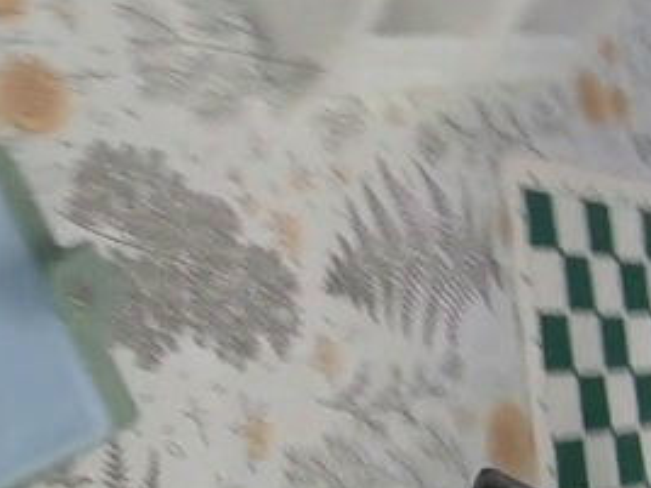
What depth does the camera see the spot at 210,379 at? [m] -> Somewhere near 0.423 m.
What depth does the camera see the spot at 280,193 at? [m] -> Somewhere near 0.480 m.
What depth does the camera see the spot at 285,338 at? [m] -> Somewhere near 0.463 m.
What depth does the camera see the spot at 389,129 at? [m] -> Somewhere near 0.554 m.
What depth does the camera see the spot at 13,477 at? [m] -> Somewhere near 0.333 m.
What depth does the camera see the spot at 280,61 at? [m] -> Somewhere near 0.499 m.
